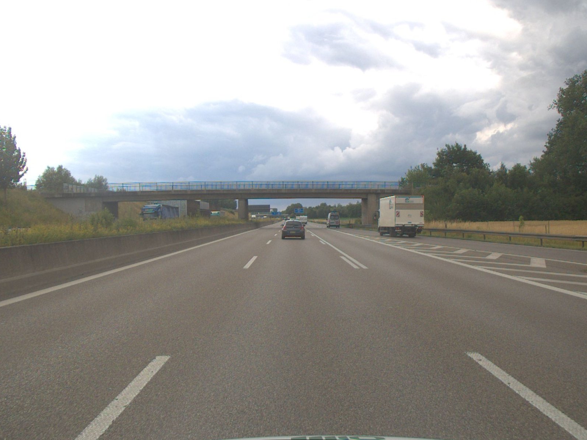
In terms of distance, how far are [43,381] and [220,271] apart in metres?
12.0

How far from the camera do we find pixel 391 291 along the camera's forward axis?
41.5 ft

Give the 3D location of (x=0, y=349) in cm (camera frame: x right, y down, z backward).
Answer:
(-352, 149, -722)

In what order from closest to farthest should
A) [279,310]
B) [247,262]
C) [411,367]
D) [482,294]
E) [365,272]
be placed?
1. [411,367]
2. [279,310]
3. [482,294]
4. [365,272]
5. [247,262]

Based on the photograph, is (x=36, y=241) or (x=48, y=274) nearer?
(x=48, y=274)

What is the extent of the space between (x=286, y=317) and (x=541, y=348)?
3.74 meters

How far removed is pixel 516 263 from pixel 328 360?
1610cm

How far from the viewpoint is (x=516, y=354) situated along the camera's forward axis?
22.0ft

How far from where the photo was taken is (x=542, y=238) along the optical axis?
3552cm

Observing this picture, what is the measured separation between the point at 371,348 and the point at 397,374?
45.4 inches

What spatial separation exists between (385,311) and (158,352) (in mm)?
4278

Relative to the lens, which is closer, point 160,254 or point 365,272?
point 365,272

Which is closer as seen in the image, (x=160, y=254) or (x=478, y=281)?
(x=478, y=281)

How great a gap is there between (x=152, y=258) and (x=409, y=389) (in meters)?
19.4

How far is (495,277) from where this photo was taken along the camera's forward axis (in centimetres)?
1563

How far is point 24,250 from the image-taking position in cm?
1301

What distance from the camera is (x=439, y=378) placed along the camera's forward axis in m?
5.79

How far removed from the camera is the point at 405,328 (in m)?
8.33

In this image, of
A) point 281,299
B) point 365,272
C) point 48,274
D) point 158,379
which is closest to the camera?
point 158,379

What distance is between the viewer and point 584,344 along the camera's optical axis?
23.8 feet

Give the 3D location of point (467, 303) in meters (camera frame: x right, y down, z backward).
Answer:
(3.21, 1.47, -10.91)

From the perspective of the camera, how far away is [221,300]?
1123cm

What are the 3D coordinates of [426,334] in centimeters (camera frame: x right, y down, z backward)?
(178, 146, -788)
